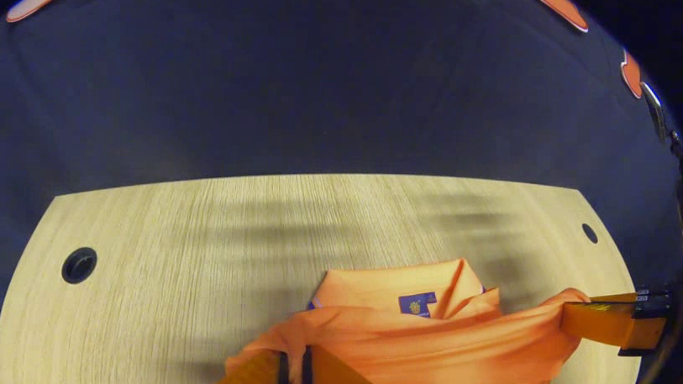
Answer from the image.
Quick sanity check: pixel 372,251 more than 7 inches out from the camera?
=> Yep.
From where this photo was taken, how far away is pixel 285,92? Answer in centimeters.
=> ~29.5 centimeters.
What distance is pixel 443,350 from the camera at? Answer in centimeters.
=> ~20.4 centimeters.
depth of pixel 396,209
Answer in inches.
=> ~15.3 inches.
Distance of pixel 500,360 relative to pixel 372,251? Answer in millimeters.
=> ~221 millimeters.
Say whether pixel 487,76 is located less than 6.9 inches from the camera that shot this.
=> Nope.
